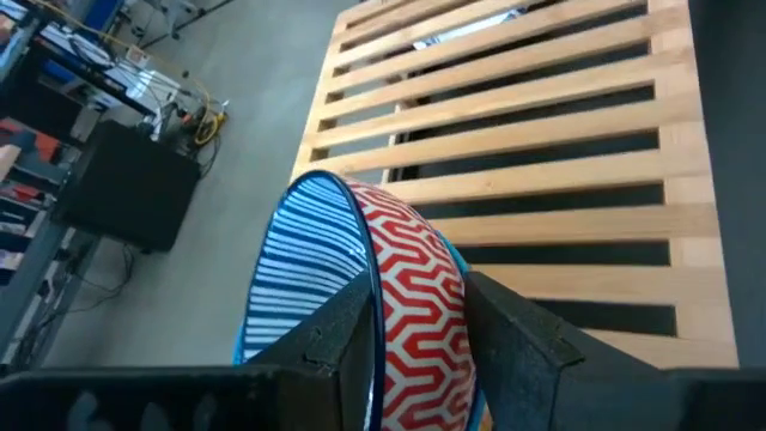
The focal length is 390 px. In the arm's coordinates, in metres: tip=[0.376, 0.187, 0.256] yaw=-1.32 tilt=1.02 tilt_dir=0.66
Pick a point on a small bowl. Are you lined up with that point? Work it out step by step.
Small bowl: at (407, 287)
Going straight down, the gripper lands at: (422, 286)
Offset right in the picture: about 0.003 m
Offset up in the picture: about -0.005 m
Picture right, in the arm's axes = (cos(yaw), sin(yaw)) = (cos(-1.32), sin(-1.32)) = (0.248, -0.969)
Picture up, in the arm's axes = (-sin(yaw), cos(yaw)) = (0.969, 0.248)
Move = offset right * picture right + offset up * picture up = 0.003 * (0.248, -0.969) + (-0.005) * (0.969, 0.248) = (-0.004, -0.004) m
New position = tip + move = (0.376, 0.187) + (-0.004, -0.004) = (0.372, 0.183) m
Length of the move = sqrt((-0.004)^2 + (-0.004)^2) = 0.006 m
Lined up (within 0.02 m)? 0.006 < 0.02, so yes
